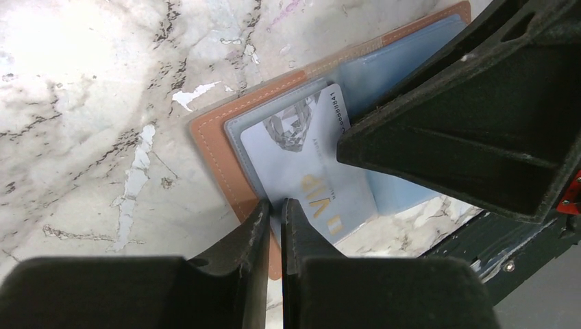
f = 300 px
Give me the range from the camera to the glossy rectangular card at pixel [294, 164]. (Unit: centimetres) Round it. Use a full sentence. From the lens, the glossy rectangular card at pixel [294, 164] is about 15 cm away.
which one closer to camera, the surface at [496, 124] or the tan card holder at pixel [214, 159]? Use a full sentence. For the surface at [496, 124] versus the tan card holder at pixel [214, 159], closer to the camera is the surface at [496, 124].
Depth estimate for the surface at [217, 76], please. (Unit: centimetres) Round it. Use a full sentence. From the viewpoint of this photo, the surface at [217, 76] is 13 cm away.
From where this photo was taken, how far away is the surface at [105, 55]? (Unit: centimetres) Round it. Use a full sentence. By my estimate, the surface at [105, 55] is 11 cm from the camera.
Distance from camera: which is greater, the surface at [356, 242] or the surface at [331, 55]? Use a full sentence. Comparing how far the surface at [356, 242] and the surface at [331, 55] are from the camera, the farther is the surface at [356, 242].
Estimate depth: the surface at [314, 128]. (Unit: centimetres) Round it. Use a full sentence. Looking through the camera, the surface at [314, 128] is about 15 cm away.
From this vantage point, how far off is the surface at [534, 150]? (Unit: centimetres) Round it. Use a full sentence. By my estimate, the surface at [534, 150] is 10 cm from the camera.
